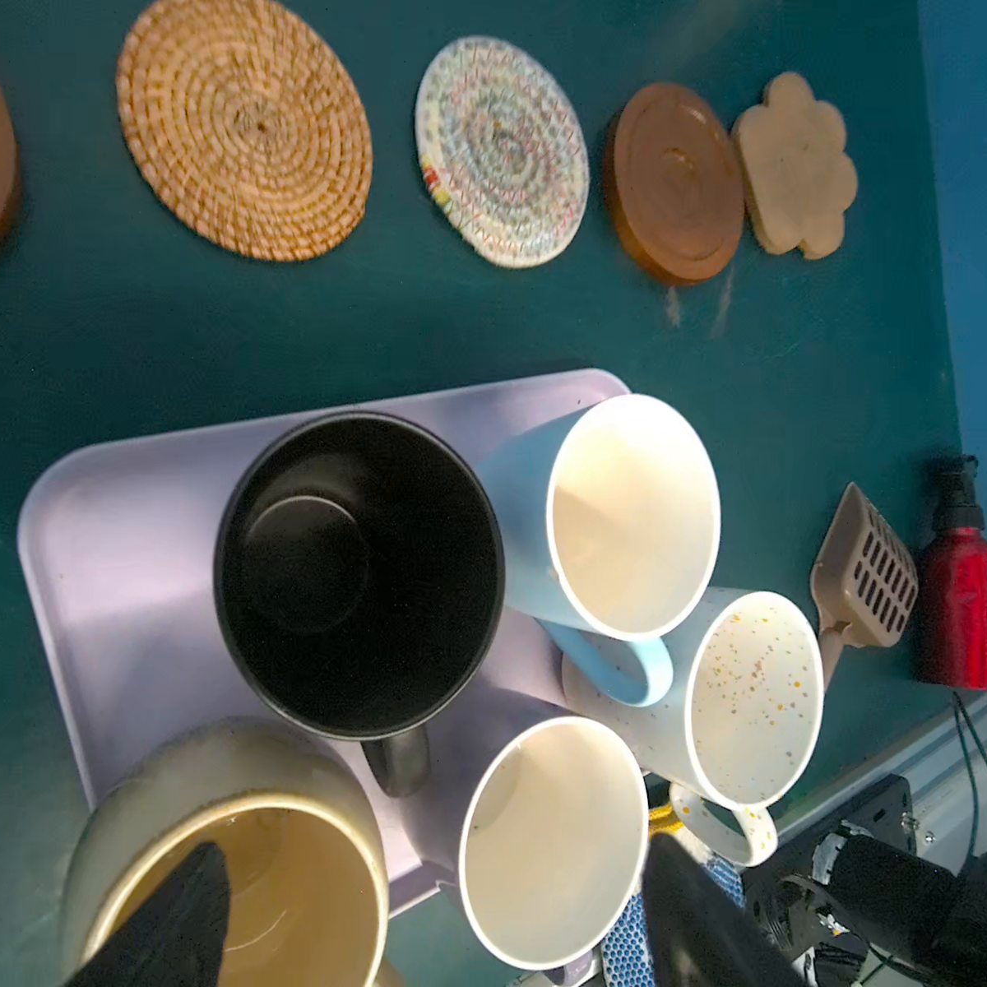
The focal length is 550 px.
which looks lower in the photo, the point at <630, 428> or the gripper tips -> In the photo, the gripper tips appear lower than the point at <630, 428>.
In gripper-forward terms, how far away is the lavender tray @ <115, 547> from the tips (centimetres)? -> About 13.6 cm along the axis.
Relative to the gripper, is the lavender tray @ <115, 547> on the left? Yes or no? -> yes
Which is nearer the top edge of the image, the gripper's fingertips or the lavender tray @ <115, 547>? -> The lavender tray @ <115, 547> is closer to the top edge than the gripper's fingertips.
